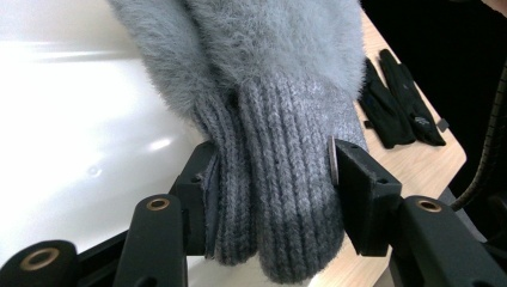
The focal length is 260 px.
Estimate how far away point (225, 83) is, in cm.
9.1
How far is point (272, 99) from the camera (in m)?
0.084
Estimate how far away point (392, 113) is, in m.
0.441
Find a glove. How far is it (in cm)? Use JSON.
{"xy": [398, 77], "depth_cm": 51.0}
